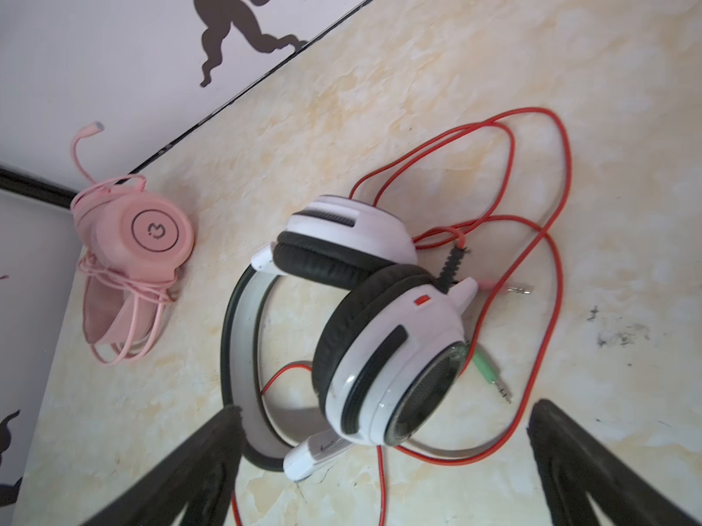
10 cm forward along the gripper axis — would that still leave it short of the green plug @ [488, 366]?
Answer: No
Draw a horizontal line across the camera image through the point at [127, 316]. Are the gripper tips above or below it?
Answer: Below
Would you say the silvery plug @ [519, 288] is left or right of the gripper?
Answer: right
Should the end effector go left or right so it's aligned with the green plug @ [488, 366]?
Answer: right
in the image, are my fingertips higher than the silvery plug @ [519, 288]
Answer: No
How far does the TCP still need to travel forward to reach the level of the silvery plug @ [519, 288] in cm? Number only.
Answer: 10.9
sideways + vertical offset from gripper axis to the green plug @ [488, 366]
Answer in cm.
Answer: right by 7.1, down by 6.9
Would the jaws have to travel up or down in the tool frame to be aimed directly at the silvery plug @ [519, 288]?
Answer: down
